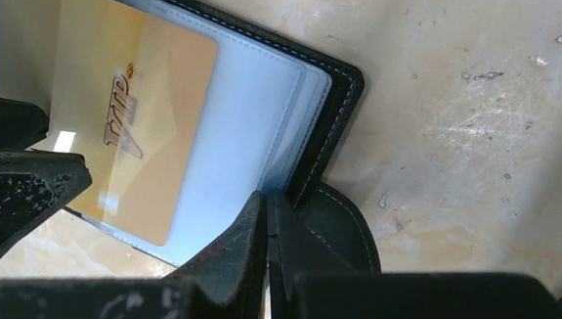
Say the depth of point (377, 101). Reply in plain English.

The distance between the lens and point (377, 101) is 13.4 centimeters.

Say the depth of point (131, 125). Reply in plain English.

The distance between the lens and point (131, 125) is 15.0 centimeters.

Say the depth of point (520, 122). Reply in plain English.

The distance between the lens and point (520, 122) is 12.7 centimeters.

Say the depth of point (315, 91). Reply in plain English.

The distance between the lens and point (315, 91) is 13.3 centimeters.

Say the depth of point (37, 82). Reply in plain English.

The distance between the lens and point (37, 82) is 15.2 centimeters.

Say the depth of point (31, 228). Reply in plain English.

The distance between the lens and point (31, 228) is 12.7 centimeters.

